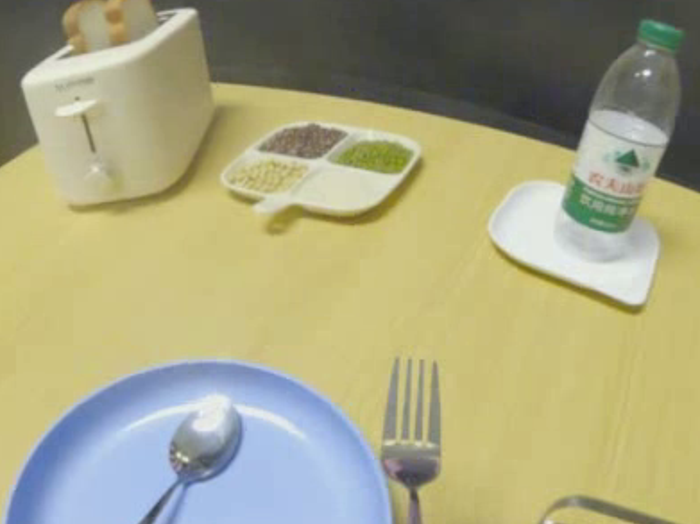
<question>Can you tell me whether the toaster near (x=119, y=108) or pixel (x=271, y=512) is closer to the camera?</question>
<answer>pixel (x=271, y=512)</answer>
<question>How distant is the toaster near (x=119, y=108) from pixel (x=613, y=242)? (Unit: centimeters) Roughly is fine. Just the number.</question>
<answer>42</answer>
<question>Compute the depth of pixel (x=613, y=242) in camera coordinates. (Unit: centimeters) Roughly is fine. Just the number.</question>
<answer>43</answer>
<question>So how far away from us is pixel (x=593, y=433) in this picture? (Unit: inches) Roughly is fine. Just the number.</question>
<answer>12</answer>
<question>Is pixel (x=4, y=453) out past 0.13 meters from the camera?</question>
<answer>yes</answer>
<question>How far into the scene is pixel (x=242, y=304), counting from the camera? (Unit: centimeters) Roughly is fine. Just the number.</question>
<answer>41</answer>
